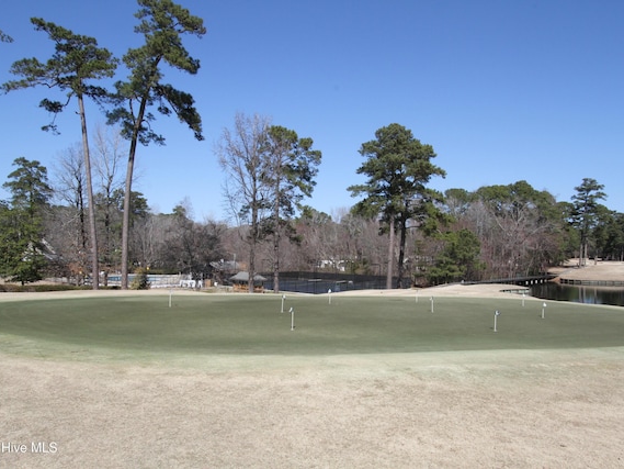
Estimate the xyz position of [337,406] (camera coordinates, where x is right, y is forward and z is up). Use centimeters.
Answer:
(34, 617, -232)

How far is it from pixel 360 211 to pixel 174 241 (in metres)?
24.4

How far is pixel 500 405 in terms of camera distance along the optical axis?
6.49 metres

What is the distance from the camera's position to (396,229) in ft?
151

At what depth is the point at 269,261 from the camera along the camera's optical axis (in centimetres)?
7082

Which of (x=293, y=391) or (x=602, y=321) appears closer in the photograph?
(x=293, y=391)

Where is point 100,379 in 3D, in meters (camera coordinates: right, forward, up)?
(-3.19, 6.87, -2.18)

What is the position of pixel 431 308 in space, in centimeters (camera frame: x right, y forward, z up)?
(503, 1934, -310)

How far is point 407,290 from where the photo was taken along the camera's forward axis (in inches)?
1458

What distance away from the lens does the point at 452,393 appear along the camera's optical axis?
22.7ft

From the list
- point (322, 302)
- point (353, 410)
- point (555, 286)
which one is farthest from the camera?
point (555, 286)

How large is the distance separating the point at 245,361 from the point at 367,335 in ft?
17.3

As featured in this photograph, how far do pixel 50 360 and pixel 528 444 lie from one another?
24.5ft

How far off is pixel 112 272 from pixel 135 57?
2711 centimetres

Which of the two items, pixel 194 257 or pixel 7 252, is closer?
pixel 7 252

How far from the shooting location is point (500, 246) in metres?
73.8

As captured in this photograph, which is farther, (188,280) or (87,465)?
(188,280)

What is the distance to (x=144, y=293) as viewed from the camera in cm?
2391

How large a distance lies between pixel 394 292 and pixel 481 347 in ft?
71.5

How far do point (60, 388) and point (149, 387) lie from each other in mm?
1202

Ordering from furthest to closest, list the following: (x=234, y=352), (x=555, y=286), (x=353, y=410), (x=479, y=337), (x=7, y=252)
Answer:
1. (x=555, y=286)
2. (x=7, y=252)
3. (x=479, y=337)
4. (x=234, y=352)
5. (x=353, y=410)

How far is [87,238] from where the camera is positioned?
4534cm

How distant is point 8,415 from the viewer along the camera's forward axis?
17.7ft
